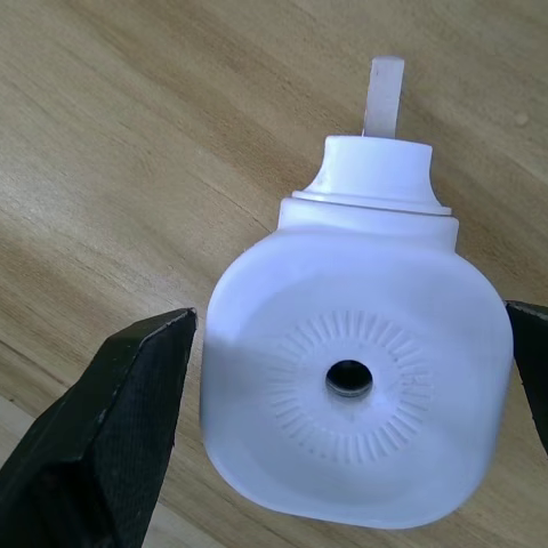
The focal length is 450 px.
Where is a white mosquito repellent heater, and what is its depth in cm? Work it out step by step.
Pixel: (360, 341)
Endpoints: (327, 520), (394, 138)
Size in the image = √((394 − 327)² + (520 − 138)²) = 388 px
Physical size ≈ 7.6 cm
Depth = focal length × physical size ÷ size in the image = 450 × 7.6 ÷ 388 = 8.8 cm
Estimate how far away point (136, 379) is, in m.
0.071
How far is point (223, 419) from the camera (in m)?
0.085
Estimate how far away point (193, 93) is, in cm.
11.4
